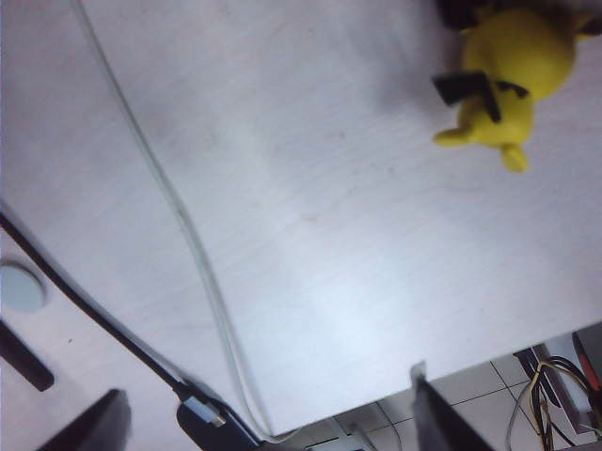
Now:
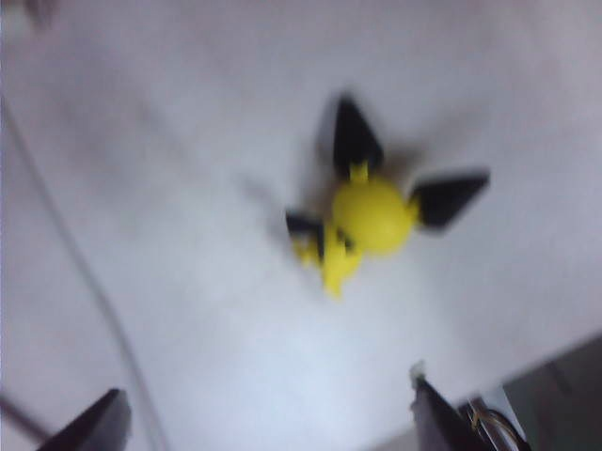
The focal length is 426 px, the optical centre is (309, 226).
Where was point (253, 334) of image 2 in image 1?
[328, 251]
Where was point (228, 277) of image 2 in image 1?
[304, 191]
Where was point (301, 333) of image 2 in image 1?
[378, 252]
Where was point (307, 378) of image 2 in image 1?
[381, 299]
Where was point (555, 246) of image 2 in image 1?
out of view
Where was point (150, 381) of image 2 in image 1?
[226, 293]
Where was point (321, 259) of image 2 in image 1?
moved
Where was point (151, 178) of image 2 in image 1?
[227, 80]
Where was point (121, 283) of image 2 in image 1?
[198, 194]
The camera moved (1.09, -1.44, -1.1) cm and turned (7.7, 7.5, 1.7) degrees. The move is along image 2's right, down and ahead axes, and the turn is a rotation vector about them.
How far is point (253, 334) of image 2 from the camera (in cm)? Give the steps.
Match in image 1: (328, 251)
Lens distortion: small
With the camera's turn undone = (328, 251) rotated by (-7.7, -7.5, -1.7) degrees = (274, 310)
Disparity in y = 310 - 334 = -24 px
Pixels from centre = 310 - 226 = 84 px
Depth = (focal length · move down - pixels from centre · move ahead) / disparity = (426 · (-1.44) - 84 · (-1.1)) / (-24) = (-613.44 - (-92.4)) / (-24) = -521.04 / (-24) = 21.7 cm
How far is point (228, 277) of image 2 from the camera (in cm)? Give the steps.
Match in image 1: (304, 191)
Lens distortion: small
With the camera's turn undone = (304, 191) rotated by (-7.7, -7.5, -1.7) degrees = (248, 249)
Disparity in y = 249 - 277 = -28 px
Pixels from centre = 249 - 226 = 23 px
Depth = (focal length · move down - pixels from centre · move ahead) / disparity = (426 · (-1.44) - 23 · (-1.1)) / (-28) = (-613.44 - (-25.3)) / (-28) = -588.14 / (-28) = 21.0 cm
